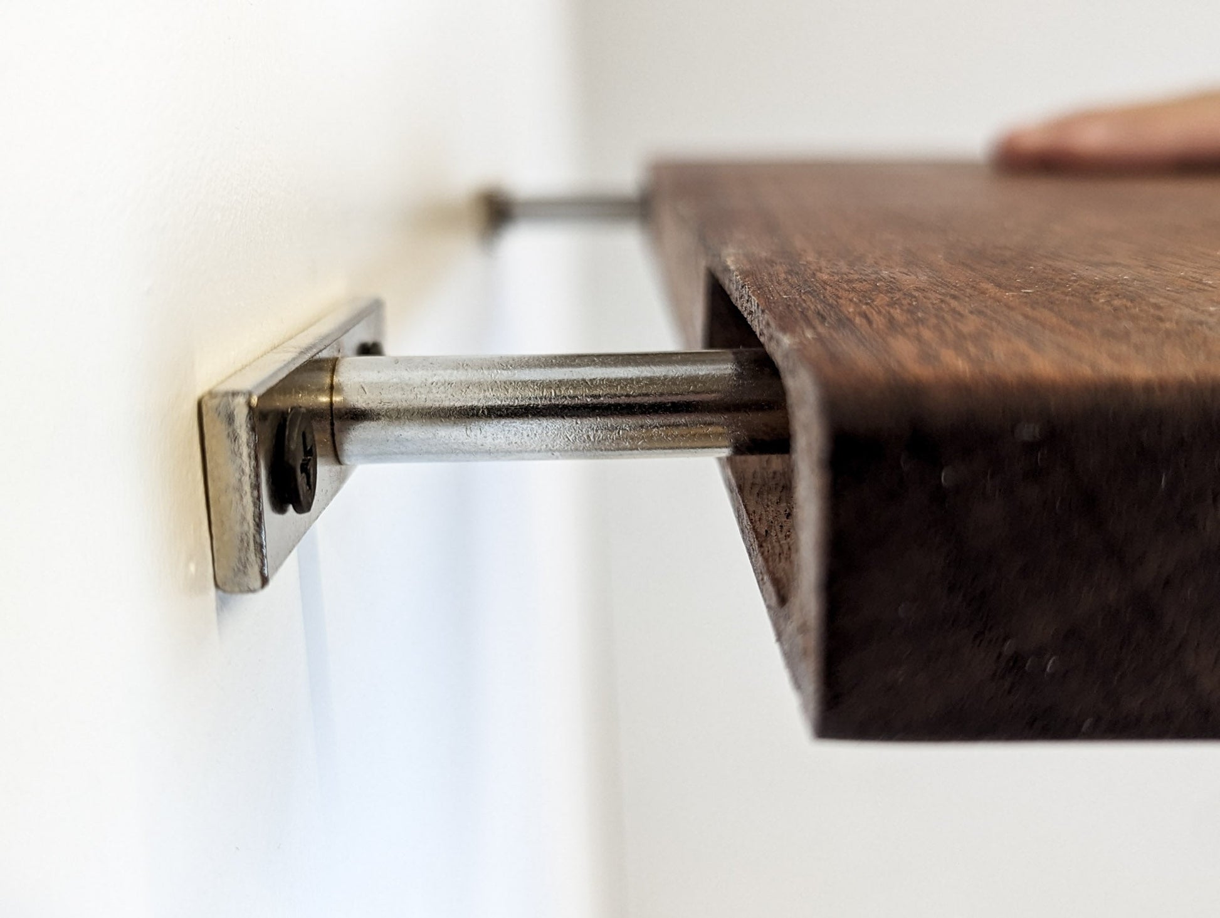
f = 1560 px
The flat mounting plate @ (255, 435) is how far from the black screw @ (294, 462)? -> 0.2 inches.
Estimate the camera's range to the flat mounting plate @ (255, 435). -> 6.5 inches.
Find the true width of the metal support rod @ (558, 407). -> 0.4 inches.
